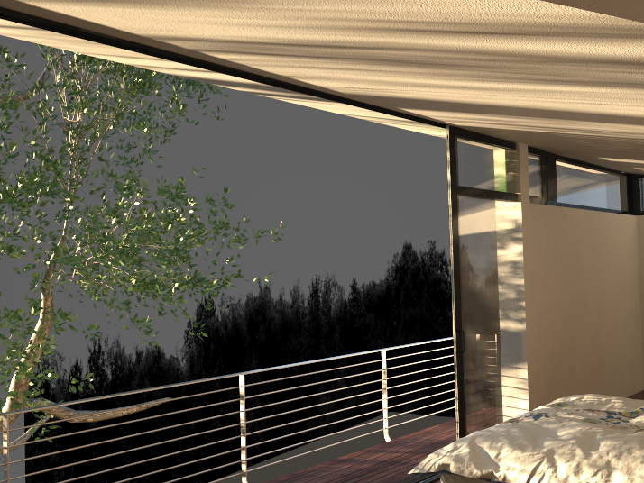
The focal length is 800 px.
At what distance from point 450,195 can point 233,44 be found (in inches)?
105

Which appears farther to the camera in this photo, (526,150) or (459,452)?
(526,150)

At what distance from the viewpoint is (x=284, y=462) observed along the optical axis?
3609 cm

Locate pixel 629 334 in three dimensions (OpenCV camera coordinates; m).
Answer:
(3.34, 1.02, 8.40)

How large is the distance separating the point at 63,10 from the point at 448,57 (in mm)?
1467

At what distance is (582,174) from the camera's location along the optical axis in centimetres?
780

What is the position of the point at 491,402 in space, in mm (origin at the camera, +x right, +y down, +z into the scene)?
(1293, 1235, 6013)

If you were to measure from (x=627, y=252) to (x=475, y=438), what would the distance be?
5292mm

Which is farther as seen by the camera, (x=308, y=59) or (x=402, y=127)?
(x=402, y=127)

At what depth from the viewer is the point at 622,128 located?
4.77m

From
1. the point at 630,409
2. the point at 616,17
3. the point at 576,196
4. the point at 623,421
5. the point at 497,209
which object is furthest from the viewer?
the point at 576,196

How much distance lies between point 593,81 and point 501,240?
10.1 ft

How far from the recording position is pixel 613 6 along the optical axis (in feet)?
7.04

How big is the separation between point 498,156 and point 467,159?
50 cm

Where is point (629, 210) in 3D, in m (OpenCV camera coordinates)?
(3.50, -0.36, 8.82)

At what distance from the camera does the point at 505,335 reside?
6.25 meters

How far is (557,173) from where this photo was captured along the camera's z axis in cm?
734

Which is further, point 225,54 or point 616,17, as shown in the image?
point 225,54

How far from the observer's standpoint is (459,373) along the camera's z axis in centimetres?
566

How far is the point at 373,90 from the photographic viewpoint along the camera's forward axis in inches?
171

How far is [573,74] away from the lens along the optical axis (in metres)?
3.17

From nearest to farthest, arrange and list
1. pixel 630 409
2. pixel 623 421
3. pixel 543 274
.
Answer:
pixel 623 421, pixel 630 409, pixel 543 274

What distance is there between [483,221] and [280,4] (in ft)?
12.4
